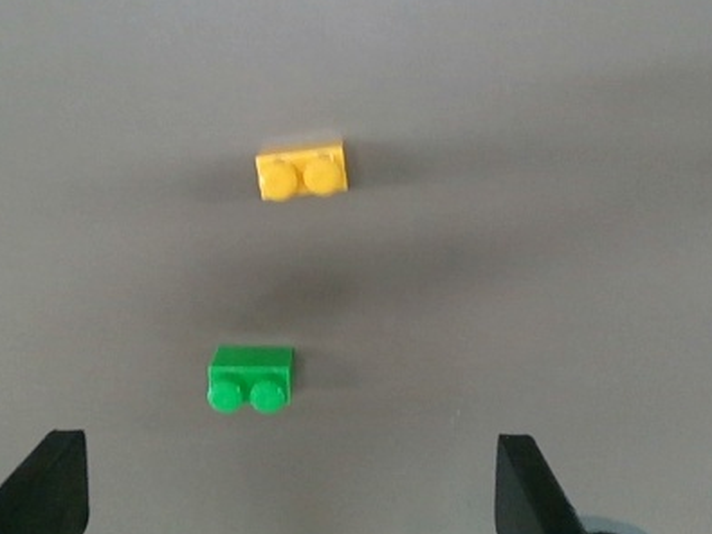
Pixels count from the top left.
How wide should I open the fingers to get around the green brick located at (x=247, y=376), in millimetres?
That'd be about 62 millimetres.

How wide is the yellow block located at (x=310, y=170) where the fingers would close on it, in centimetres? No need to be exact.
Roughly 3 centimetres.

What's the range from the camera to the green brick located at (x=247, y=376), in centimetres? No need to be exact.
54 centimetres.

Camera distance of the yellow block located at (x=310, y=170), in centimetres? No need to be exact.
Its depth is about 49 centimetres.

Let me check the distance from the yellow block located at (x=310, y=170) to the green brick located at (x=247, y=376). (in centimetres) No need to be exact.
Estimated: 17 centimetres.

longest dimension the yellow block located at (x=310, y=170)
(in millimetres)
62 millimetres, roughly.

